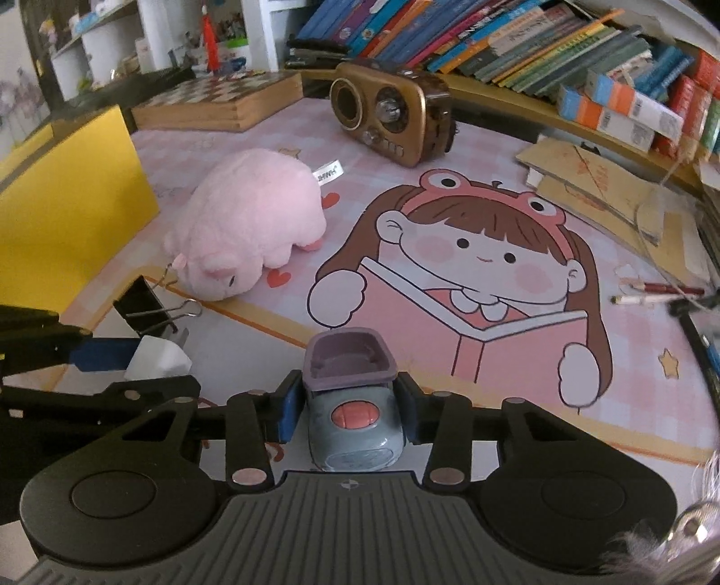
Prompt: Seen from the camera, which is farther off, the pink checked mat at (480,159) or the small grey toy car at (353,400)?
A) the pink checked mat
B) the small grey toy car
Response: A

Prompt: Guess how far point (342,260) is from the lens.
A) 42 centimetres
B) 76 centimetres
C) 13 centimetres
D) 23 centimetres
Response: D

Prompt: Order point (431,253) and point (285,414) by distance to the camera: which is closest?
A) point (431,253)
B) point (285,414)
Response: B

